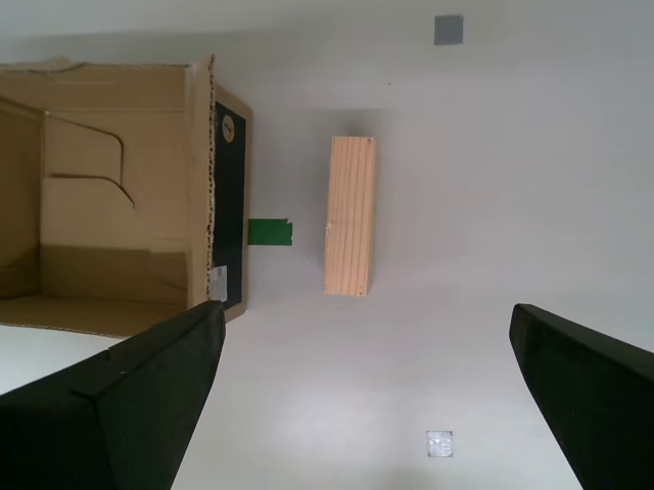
From the lens, the spot at pixel column 464, row 259 is about thirty-six centimetres away.
In this image, the depth of the spot at pixel column 85, row 159 is roughly forty centimetres.
Looking at the spot at pixel column 488, row 227 and the spot at pixel column 9, row 340, what sits nearer the lens is the spot at pixel column 488, row 227.
